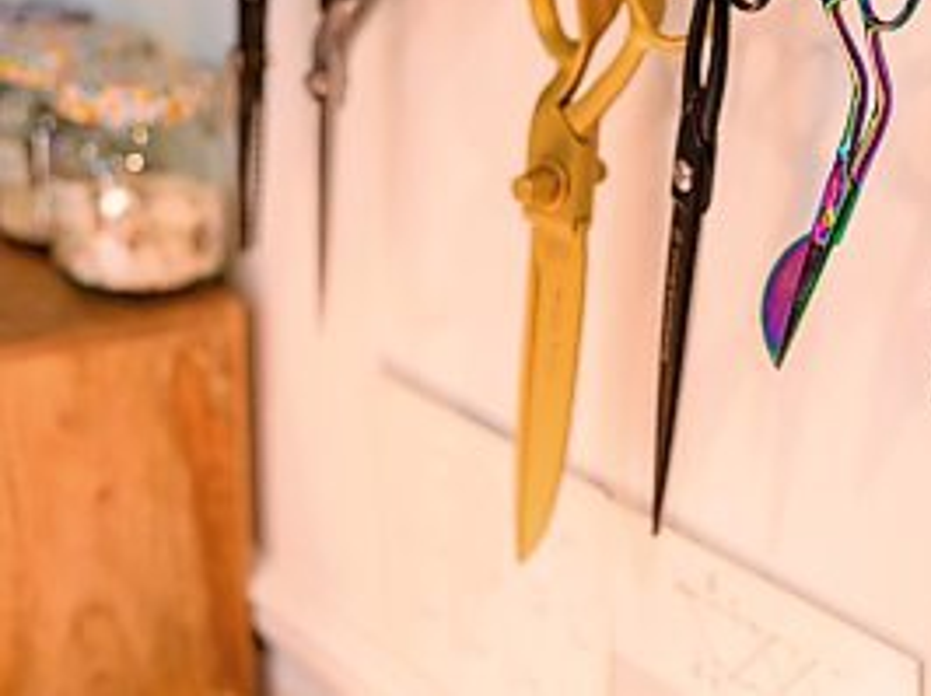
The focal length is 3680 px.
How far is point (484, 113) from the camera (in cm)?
142.1
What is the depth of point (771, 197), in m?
1.290
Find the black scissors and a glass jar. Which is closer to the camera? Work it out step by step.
Black scissors: at (701, 117), depth ≈ 121.1 cm
Glass jar: at (141, 176), depth ≈ 155.8 cm
Compare the depths: 121.1 < 155.8
Closer: black scissors
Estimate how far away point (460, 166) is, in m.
1.438
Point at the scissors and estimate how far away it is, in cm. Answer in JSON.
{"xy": [579, 127], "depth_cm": 128.7}
